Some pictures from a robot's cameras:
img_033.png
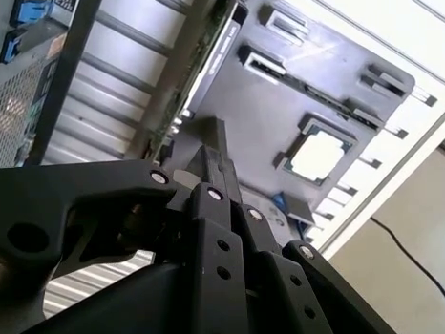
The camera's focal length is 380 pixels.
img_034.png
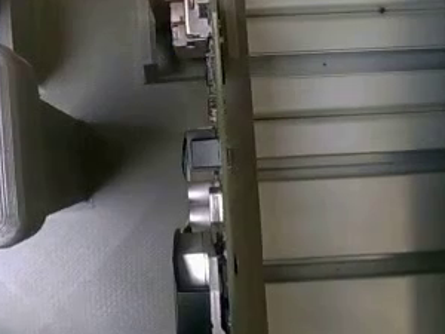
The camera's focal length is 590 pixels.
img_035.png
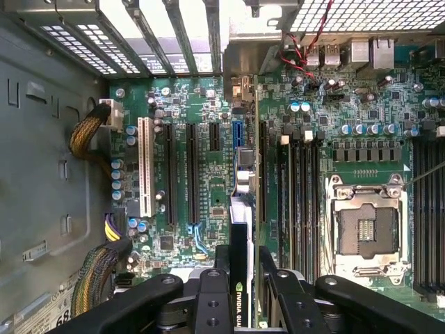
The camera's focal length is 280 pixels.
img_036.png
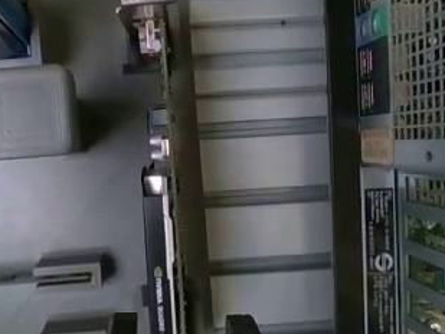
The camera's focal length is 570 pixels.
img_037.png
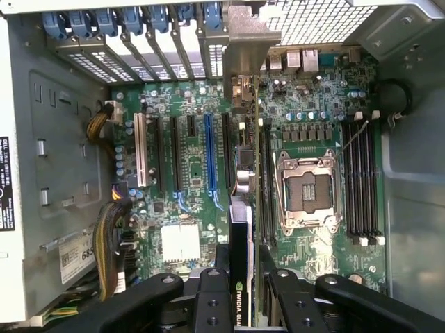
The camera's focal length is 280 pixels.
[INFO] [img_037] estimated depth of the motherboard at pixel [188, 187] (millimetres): 330
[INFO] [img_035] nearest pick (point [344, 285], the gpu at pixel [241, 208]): point [344, 285]
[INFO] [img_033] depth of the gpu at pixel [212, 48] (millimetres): 267
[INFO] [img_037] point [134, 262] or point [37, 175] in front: point [37, 175]
